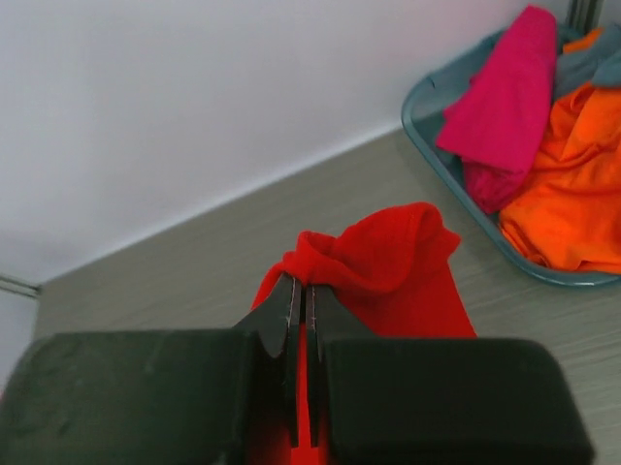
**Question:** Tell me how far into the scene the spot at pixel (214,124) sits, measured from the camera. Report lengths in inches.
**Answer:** 23.2

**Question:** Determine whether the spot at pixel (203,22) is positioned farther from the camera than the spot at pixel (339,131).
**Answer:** No.

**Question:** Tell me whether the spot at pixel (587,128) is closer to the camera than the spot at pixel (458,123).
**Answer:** Yes.

